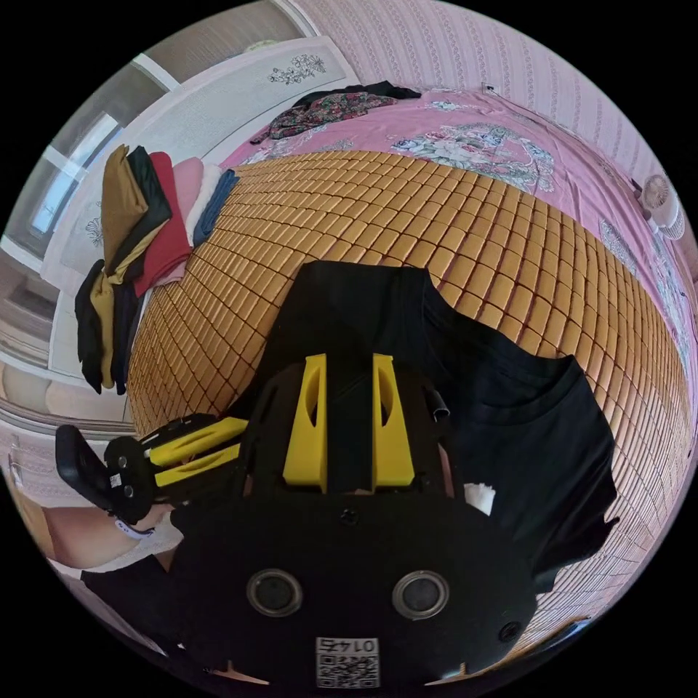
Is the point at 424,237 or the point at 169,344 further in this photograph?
the point at 169,344

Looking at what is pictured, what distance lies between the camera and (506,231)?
0.183m

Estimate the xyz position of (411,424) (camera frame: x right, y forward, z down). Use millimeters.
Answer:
(24, 74, 27)

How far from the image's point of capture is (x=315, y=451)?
6.5cm

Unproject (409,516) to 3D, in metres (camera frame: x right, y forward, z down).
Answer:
(0.016, 0.043, 0.043)

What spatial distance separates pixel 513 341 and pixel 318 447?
0.202m

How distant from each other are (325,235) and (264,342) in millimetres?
167

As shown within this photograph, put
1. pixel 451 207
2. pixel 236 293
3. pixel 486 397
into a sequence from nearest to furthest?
pixel 486 397
pixel 451 207
pixel 236 293

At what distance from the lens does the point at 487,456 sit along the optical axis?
14.5 centimetres

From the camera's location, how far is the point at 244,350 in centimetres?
24.8

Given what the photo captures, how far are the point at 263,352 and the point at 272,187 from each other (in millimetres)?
389

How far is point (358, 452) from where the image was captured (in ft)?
0.587

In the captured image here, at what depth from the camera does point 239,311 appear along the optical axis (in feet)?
0.877

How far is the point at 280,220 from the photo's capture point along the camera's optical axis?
0.293 metres

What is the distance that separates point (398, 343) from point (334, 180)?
12.67 inches

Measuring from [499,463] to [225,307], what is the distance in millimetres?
397

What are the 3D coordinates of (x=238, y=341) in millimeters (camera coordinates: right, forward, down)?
(-151, 254, -19)

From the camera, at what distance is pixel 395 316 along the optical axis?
0.649 ft

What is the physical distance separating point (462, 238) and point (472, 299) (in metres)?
0.084

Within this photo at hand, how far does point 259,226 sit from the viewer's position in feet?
1.008

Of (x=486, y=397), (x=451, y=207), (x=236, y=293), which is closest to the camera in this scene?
(x=486, y=397)

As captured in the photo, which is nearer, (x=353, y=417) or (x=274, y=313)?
(x=353, y=417)

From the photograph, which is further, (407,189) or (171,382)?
(171,382)
